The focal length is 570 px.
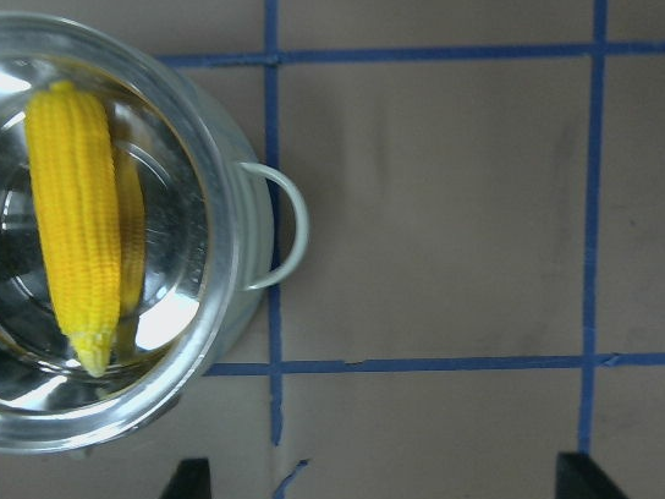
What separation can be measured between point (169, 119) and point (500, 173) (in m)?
0.248

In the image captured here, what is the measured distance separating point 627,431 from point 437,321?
0.584 ft

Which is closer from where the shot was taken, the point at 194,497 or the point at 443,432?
the point at 194,497

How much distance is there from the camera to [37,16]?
29.9 centimetres

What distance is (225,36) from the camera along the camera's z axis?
16.70 inches

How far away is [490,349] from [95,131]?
0.322m

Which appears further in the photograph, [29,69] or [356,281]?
[356,281]

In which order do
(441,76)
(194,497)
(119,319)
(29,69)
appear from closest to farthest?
(194,497) < (29,69) < (119,319) < (441,76)

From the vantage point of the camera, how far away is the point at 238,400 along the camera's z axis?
45.0 centimetres

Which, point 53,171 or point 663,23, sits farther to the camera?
point 663,23

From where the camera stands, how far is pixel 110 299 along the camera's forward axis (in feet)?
1.201

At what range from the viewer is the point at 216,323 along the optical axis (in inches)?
12.21

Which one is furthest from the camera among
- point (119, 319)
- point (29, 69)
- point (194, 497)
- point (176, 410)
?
point (176, 410)

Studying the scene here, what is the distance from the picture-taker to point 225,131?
336mm

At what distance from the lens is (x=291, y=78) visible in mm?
426

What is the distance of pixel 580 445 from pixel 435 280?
0.585 ft

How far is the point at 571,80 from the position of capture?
1.382 feet

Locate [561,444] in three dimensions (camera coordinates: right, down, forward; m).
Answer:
(0.183, 0.156, 0.448)

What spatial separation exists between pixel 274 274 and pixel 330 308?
0.124m

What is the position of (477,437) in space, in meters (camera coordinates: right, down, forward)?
(0.116, 0.150, 0.449)

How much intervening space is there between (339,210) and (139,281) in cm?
15.4

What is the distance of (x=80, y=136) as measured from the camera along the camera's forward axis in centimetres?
34.6

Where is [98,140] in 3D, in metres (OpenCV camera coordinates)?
(-0.144, -0.067, 0.353)
